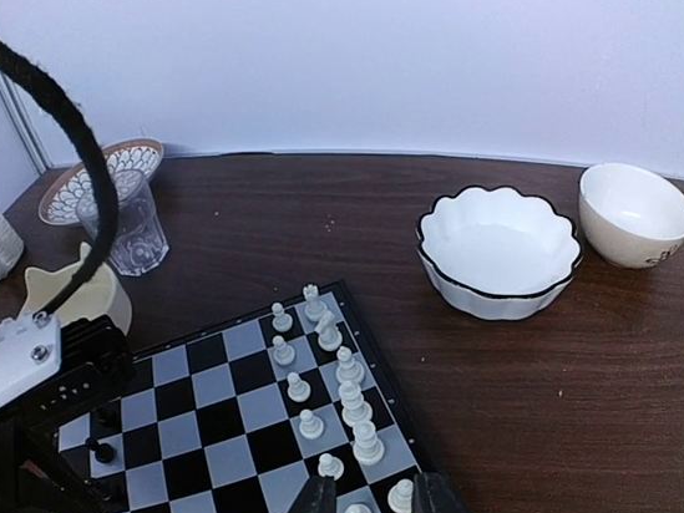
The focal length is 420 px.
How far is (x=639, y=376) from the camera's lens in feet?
0.854

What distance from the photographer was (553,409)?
259mm

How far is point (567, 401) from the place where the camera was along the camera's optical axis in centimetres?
26.0

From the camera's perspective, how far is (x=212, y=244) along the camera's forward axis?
1.448ft

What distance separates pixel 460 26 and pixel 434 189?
0.196 metres

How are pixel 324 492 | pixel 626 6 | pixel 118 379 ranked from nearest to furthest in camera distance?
pixel 324 492
pixel 118 379
pixel 626 6

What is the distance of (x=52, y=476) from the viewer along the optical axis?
0.159 m

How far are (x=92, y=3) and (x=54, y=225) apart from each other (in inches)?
13.38

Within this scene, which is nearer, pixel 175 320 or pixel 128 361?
pixel 128 361

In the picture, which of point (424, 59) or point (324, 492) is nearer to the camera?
point (324, 492)

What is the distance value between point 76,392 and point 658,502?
1.087ft

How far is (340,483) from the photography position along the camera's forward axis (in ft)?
0.757

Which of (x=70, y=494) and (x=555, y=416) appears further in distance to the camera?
(x=555, y=416)

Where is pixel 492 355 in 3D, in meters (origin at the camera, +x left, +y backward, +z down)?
(-0.114, -0.300, 0.075)

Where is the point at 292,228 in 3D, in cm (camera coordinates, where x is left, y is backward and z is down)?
(5.2, -44.3, -2.9)

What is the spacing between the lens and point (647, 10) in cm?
33.7

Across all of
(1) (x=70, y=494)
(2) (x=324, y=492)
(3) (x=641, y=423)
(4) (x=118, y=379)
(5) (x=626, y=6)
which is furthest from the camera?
(5) (x=626, y=6)

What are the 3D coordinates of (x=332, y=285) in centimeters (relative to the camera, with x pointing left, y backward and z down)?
(0.8, -35.5, 2.5)

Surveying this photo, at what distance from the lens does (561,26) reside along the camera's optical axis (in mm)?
388

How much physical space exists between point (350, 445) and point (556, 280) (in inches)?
8.19

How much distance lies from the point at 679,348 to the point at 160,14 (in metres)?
0.710

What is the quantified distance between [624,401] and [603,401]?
0.060ft

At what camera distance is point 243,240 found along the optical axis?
17.26 inches
